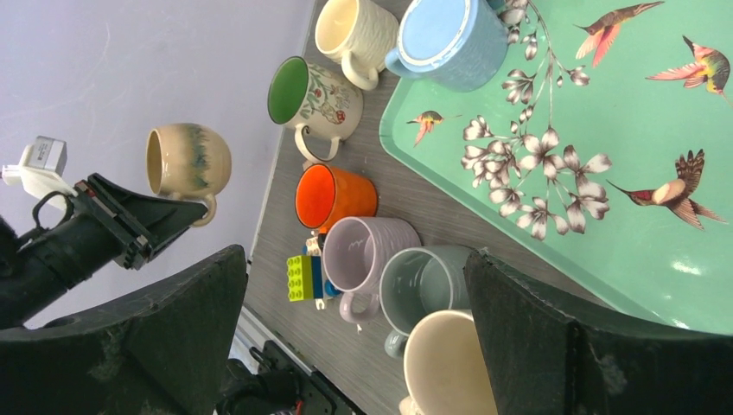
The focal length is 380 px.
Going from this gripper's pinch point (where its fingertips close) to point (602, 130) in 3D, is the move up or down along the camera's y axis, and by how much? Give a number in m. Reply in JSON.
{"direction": "up", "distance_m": 0.094}

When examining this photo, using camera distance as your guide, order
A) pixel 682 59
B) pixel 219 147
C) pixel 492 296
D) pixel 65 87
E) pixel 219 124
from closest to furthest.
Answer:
pixel 492 296, pixel 682 59, pixel 219 147, pixel 65 87, pixel 219 124

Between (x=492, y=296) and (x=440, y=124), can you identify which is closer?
(x=492, y=296)

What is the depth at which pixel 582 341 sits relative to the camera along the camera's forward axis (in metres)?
0.071

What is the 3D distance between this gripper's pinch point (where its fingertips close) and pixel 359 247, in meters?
0.359

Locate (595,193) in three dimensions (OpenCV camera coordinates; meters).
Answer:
(0.216, -0.017, 0.342)

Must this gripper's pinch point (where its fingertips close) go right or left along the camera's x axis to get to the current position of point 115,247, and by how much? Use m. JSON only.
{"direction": "left", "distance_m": 0.248}

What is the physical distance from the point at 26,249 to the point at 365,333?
387 millimetres

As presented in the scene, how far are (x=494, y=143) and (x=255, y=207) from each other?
0.568 metres

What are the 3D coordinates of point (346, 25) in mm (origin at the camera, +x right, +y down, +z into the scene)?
(-22, -266, 531)

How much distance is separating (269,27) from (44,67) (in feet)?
1.241

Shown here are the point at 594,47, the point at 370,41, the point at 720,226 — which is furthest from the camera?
the point at 370,41

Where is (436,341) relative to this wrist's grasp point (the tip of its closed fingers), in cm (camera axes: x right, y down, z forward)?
(6.5, 8.9, 16.1)

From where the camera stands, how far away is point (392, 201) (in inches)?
20.37

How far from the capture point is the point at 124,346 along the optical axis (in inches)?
2.87

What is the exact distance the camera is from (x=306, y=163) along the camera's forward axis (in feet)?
2.147

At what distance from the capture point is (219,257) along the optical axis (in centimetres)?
12.8

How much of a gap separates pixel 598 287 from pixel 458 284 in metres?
0.120

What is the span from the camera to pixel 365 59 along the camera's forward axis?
52.8cm

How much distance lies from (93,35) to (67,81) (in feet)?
0.268

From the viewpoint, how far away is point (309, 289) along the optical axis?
0.539 meters

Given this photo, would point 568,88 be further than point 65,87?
No

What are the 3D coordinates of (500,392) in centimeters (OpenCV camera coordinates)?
(4.2, 5.5, 11.2)

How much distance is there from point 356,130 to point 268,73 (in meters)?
0.300

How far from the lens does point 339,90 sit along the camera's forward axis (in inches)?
21.44

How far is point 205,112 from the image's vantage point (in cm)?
70.6

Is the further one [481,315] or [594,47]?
[594,47]
